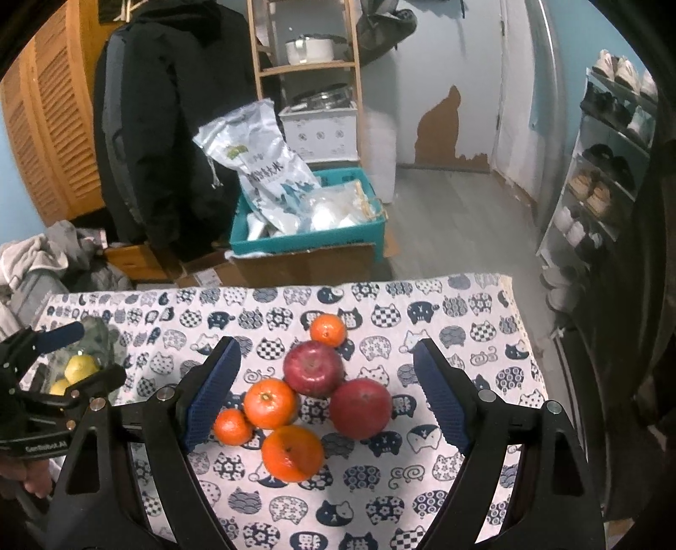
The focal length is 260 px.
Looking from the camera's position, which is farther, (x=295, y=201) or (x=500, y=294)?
(x=295, y=201)

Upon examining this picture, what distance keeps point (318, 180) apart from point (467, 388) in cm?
71.0

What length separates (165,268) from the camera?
91.2cm

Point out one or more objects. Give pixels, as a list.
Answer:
- glass bowl (91, 339)
- tabletop (444, 499)

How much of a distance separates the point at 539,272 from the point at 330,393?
108.4 centimetres

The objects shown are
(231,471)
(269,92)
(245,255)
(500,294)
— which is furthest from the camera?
(269,92)

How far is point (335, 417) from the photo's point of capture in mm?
248

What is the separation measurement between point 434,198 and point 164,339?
1337 mm

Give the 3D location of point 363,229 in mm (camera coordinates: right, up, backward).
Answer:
(78, 94, -549)

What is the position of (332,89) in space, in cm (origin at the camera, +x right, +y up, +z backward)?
(1.8, 59.6, -69.0)

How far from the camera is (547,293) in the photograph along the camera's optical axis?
30.17 inches

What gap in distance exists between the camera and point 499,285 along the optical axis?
1.138 ft

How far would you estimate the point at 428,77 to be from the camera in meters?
1.087

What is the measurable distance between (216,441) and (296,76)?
109.1 cm

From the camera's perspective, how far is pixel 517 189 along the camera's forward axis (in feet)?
4.119

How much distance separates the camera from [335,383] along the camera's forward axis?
27.3cm

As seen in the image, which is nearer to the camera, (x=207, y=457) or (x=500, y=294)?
(x=207, y=457)

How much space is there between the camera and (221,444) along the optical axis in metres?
0.256
